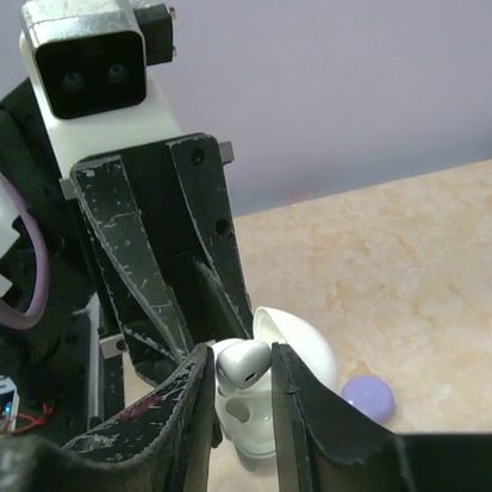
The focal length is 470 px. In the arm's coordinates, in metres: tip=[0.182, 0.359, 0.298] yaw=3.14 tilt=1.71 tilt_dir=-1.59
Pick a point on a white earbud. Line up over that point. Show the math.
White earbud: pixel (243, 362)
Where the gripper would land: (247, 356)
Gap right in the picture: about -0.001 m
Gap up in the picture: about -0.002 m
Picture right, in the arm's axes = (cos(yaw), sin(yaw)) = (cos(3.14), sin(3.14)) = (-1.000, 0.002)
Picture up, in the arm's axes = (-sin(yaw), cos(yaw)) = (-0.002, -1.000)
Move = gap right * picture right + gap up * picture up = -0.001 * (-1.000, 0.002) + (-0.002) * (-0.002, -1.000) = (0.001, 0.002) m
Target = tip + move = (0.182, 0.359) + (0.001, 0.002) = (0.183, 0.361) m
Distance to move = sqrt(0.001^2 + 0.002^2) = 0.002 m
Lined up already (within 0.02 m)? 0.002 < 0.02, so yes
